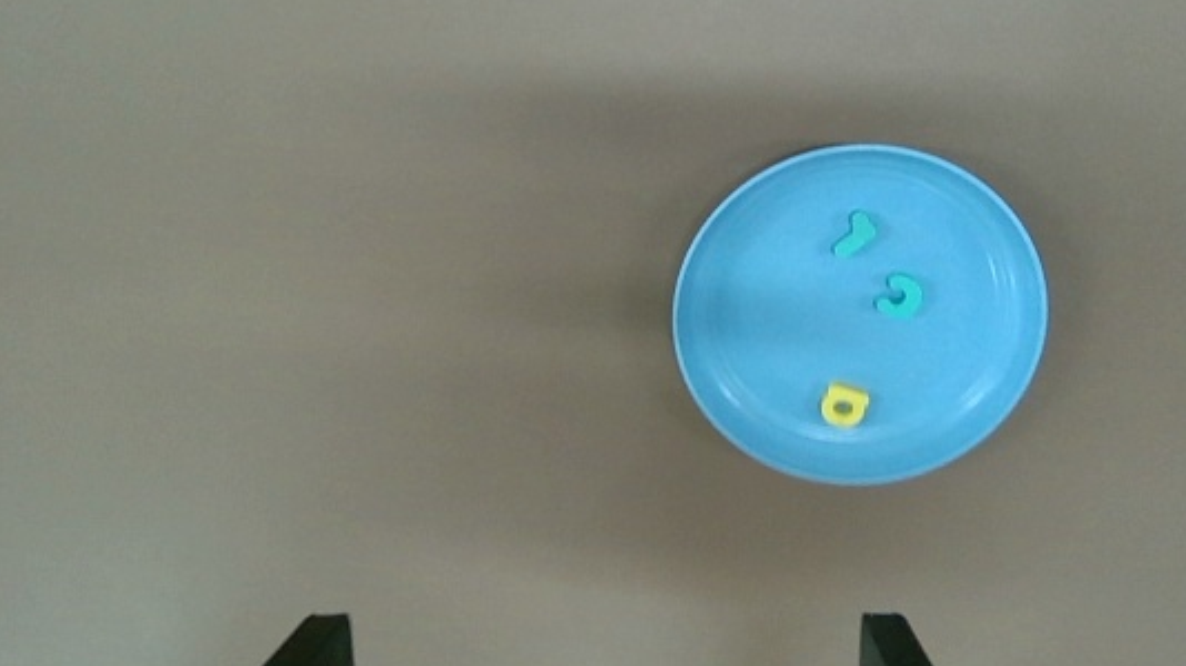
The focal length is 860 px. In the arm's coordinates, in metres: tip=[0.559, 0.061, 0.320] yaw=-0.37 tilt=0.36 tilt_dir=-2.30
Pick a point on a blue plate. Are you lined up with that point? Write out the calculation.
Blue plate: at (749, 318)
Going straight down, the gripper lands at: (721, 174)
Gap right in the image ≈ 0.017 m
Gap up in the image ≈ -0.080 m
Image right, in the arm's axes = (cos(yaw), sin(yaw)) = (cos(-0.37), sin(-0.37)) = (0.932, -0.362)
Image up, in the arm's axes = (-sin(yaw), cos(yaw)) = (0.362, 0.932)
Move = gap right × image right + gap up × image up = 0.017 × (0.932, -0.362) + (-0.080) × (0.362, 0.932) = (-0.013, -0.081) m
Target = tip + move = (0.559, 0.061) + (-0.013, -0.081) = (0.546, -0.020) m
Length of the move = √((-0.013)² + (-0.081)²) = 0.082 m
Lined up (within 0.02 m)? 0.082 ≥ 0.02, so no
